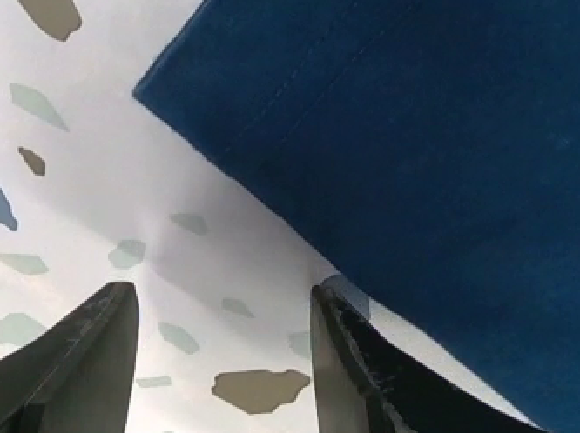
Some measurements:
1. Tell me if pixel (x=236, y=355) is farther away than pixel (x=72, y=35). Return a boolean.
True
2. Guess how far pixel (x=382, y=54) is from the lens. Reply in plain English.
12.5cm, roughly.
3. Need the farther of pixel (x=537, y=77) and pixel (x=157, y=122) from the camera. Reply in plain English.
I think pixel (x=157, y=122).
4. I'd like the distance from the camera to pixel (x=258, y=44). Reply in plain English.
Maybe 12.8cm.
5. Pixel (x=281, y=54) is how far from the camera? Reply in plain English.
Roughly 12.8cm.
